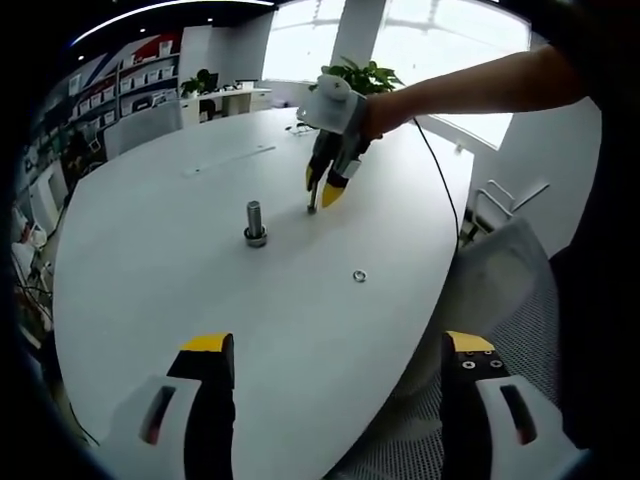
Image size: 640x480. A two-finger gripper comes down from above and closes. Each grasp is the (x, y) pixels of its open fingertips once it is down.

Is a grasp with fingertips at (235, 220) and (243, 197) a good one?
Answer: No

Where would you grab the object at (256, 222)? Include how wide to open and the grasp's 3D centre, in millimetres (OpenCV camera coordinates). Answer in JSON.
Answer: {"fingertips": [[236, 222], [274, 224]], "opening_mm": 55, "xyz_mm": [-107, -30, 277]}

